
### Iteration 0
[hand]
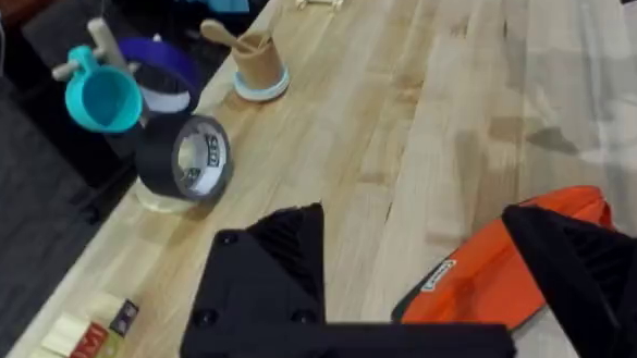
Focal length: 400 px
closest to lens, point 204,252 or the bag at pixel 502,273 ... The bag at pixel 502,273.
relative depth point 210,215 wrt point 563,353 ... 0.12 meters.
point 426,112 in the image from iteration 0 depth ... 0.54 meters.
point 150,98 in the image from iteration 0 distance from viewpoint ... 0.45 meters.

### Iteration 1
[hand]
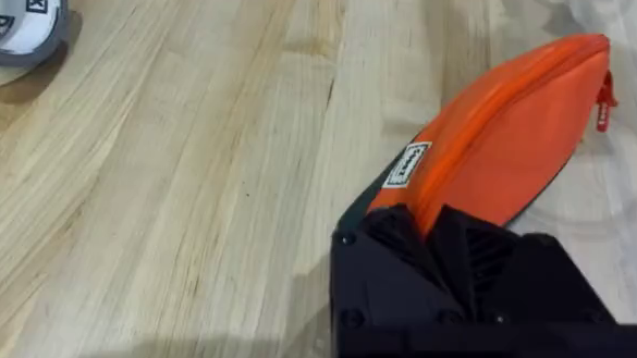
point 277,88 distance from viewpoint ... 0.31 meters.
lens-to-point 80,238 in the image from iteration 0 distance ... 1.49 meters.
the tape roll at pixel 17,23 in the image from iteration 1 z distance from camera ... 0.28 meters.
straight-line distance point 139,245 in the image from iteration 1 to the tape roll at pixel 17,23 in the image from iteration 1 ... 0.18 meters.
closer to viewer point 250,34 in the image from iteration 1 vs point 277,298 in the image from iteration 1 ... Point 277,298 in the image from iteration 1.
